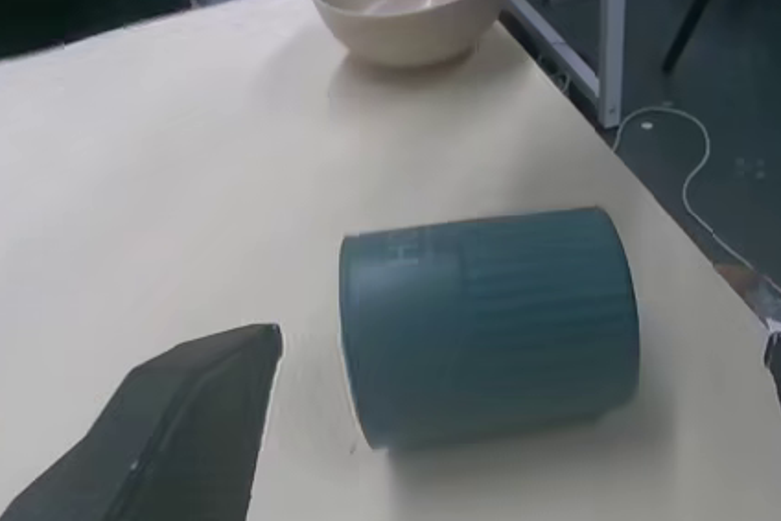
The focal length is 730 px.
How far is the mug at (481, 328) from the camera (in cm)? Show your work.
Real size: about 9.8 cm
Edges: (343, 346), (636, 309)
Size in pixels = sqrt((636 - 343)^2 + (346 - 309)^2) = 295 px
Distance = focal length * real size / size in pixels = 730 * 9.8 / 295 = 24.3 cm
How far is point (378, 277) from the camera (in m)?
0.245
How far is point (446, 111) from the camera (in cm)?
45.7
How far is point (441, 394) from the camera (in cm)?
24.6
